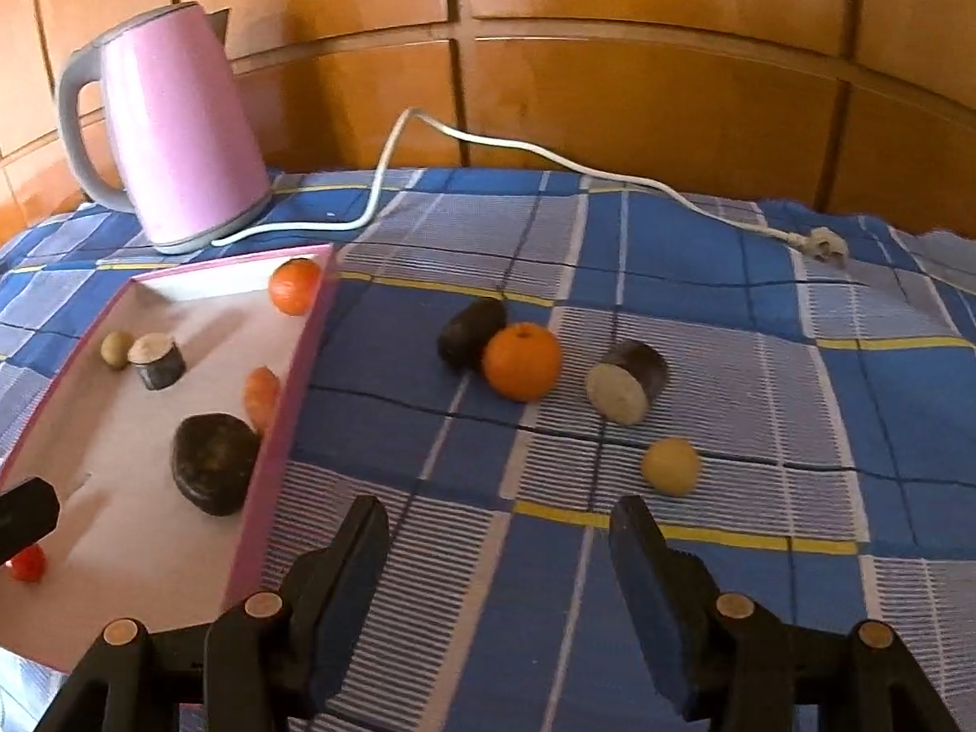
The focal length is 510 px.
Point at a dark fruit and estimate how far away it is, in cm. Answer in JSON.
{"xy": [469, 332], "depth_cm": 26.1}
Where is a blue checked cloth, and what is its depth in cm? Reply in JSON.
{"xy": [920, 451], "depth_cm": 21.5}
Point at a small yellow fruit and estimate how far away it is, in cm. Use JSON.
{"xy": [672, 466], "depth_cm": 20.7}
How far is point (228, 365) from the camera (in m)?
0.283
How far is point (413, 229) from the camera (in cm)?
41.0
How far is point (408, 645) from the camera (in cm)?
16.5
